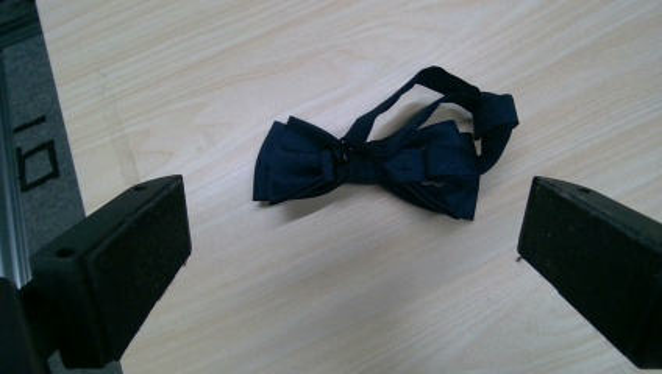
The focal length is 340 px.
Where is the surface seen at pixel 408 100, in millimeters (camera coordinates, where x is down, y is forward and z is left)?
(-51, 198, -45)

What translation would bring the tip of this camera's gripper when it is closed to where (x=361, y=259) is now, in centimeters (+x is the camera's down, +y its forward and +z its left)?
(3.6, 6.5, -0.6)

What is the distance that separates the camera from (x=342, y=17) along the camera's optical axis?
0.715 feet

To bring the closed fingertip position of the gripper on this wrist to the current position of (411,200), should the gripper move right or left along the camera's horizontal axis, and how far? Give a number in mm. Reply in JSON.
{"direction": "right", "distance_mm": 32}

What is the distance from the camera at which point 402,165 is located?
17.1cm

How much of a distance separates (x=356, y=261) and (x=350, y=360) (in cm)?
4.8

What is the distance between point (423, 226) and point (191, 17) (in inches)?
8.09

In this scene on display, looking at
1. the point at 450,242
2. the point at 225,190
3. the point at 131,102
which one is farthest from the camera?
the point at 131,102

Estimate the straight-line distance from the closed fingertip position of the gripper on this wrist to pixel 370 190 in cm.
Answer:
7.5

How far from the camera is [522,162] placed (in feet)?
0.60

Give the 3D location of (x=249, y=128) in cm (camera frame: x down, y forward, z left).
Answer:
(-3.5, 20.4, 4.9)

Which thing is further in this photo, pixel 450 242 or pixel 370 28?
pixel 370 28

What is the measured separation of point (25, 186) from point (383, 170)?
1.23 metres

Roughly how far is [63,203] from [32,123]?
12.21 inches

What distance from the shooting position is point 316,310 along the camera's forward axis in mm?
172

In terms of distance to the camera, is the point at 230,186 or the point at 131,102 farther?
the point at 131,102

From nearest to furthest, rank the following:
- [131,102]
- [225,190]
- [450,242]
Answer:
1. [450,242]
2. [225,190]
3. [131,102]

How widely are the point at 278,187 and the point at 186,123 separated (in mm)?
80

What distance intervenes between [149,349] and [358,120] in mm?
161

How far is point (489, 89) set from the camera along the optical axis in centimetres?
19.5

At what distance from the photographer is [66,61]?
0.23 m

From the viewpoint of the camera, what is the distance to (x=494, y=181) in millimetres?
181

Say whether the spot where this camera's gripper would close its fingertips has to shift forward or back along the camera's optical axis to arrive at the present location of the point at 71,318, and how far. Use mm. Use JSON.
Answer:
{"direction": "back", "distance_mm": 53}

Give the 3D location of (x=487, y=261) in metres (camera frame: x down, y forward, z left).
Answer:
(0.037, 0.170, -0.079)

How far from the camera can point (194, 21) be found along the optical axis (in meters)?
0.23

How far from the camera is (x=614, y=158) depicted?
7.01 inches
